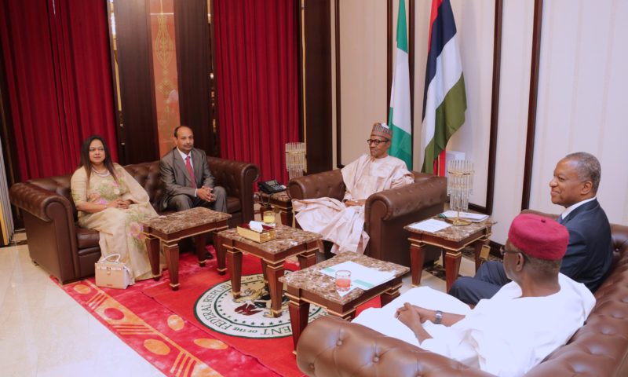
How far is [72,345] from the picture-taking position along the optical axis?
296 centimetres

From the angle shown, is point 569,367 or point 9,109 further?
point 9,109

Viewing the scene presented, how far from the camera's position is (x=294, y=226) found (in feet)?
15.0

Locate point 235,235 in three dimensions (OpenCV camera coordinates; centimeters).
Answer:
(-58, 35, 343)

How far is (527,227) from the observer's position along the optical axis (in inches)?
63.9

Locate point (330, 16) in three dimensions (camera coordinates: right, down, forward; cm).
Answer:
(23, -239, 643)

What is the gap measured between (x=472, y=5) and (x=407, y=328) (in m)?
3.49

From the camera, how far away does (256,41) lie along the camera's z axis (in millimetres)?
6477

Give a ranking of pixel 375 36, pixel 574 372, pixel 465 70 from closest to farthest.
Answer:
pixel 574 372, pixel 465 70, pixel 375 36

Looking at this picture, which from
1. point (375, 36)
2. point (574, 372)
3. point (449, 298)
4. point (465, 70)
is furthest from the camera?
point (375, 36)

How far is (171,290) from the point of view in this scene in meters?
3.76

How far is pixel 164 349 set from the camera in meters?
2.88

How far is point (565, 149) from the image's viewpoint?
12.2 feet

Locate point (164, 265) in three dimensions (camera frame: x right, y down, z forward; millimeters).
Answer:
(-1353, 700, 4184)

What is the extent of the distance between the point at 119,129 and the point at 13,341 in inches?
115

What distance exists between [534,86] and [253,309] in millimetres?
2925

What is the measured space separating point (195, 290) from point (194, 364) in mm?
1094

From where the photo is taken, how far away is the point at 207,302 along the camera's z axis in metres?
3.52

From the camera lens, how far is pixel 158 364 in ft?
8.91

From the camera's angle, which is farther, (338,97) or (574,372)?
(338,97)

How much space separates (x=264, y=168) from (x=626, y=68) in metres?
4.71

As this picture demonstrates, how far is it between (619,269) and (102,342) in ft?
9.92

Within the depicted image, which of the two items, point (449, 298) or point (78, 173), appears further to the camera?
point (78, 173)
